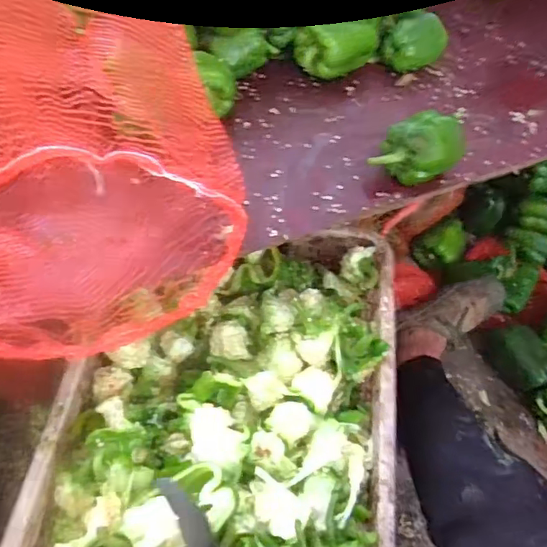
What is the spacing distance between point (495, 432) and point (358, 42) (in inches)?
25.34

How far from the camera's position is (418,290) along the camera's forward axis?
0.879 metres

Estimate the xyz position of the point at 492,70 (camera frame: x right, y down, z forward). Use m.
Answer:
(0.335, -0.310, 0.806)

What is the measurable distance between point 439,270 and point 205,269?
1.894 feet

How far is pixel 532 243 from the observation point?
1.004m

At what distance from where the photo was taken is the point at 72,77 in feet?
2.009

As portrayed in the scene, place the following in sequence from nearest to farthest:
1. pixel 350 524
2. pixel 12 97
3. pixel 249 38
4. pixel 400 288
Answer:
pixel 350 524, pixel 12 97, pixel 249 38, pixel 400 288

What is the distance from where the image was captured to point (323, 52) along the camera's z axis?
2.347 ft

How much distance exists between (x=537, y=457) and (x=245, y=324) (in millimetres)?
564

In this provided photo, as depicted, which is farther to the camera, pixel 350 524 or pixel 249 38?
pixel 249 38

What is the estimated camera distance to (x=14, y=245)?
0.549 m

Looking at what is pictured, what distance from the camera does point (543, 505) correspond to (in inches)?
20.64

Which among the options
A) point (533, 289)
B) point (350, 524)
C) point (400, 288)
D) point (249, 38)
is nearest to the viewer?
point (350, 524)

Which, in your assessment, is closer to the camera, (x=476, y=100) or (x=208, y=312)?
(x=208, y=312)

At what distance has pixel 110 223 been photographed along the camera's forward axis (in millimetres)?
581

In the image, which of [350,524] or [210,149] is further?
[210,149]

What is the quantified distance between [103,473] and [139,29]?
0.514m

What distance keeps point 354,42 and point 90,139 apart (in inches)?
14.54

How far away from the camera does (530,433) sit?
0.870 meters

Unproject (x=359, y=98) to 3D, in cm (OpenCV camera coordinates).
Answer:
(12.2, -24.7, 74.4)

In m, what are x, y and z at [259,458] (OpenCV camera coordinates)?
(-0.014, 0.185, 0.527)

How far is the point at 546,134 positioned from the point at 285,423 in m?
0.541

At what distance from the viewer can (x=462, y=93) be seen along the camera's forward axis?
0.779 metres
